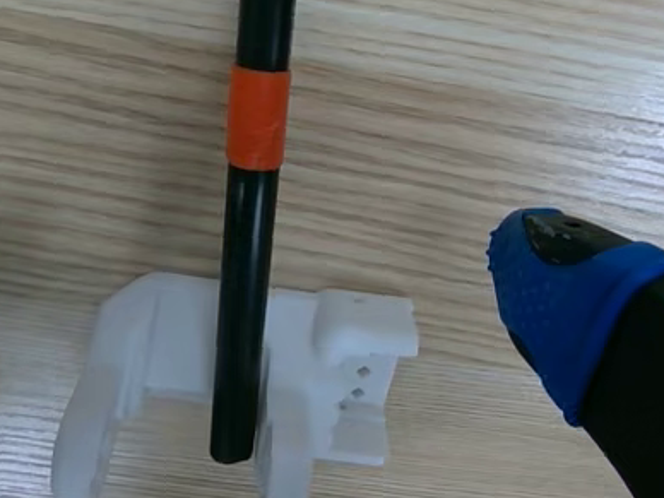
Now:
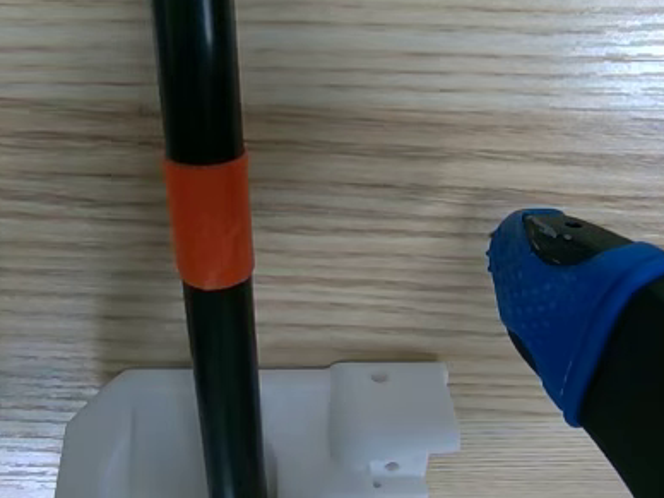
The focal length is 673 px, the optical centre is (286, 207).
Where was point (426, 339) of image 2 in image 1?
[399, 277]
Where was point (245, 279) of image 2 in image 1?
[275, 169]
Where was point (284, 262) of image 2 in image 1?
[295, 191]
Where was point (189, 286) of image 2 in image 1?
[233, 167]
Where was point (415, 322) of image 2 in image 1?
[391, 260]
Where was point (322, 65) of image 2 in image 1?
[347, 33]
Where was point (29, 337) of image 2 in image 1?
[80, 233]
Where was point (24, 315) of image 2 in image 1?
[81, 211]
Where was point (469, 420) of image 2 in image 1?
[426, 360]
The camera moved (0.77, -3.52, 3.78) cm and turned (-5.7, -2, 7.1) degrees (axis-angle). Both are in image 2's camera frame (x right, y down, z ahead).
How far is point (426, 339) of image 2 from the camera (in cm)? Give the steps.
Same point in image 1: (399, 277)
Lens distortion: small
Corrected for the turn = (399, 277) rotated by (5.7, 2, -7.1) degrees = (426, 194)
Shift in y = 194 − 339 = -145 px
Pixels from centre = 194 − 207 = -13 px
Depth = (focal length × move down − pixels from centre × move ahead) ÷ shift = (673 × (-3.52) − (-13) × 3.78) ÷ (-145) = (-2368.96 − (-49.14)) ÷ (-145) = -2319.82 ÷ (-145) = 16.0 cm
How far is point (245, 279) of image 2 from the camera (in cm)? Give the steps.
Same point in image 1: (275, 169)
Lens distortion: small
Corrected for the turn = (275, 169) rotated by (5.7, 2, -7.1) degrees = (290, 102)
Shift in y = 102 − 279 = -177 px
Pixels from centre = 102 − 207 = -105 px
Depth = (focal length × move down − pixels from centre × move ahead) ÷ shift = (673 × (-3.52) − (-105) × 3.78) ÷ (-177) = (-2368.96 − (-396.9)) ÷ (-177) = -1972.06 ÷ (-177) = 11.1 cm
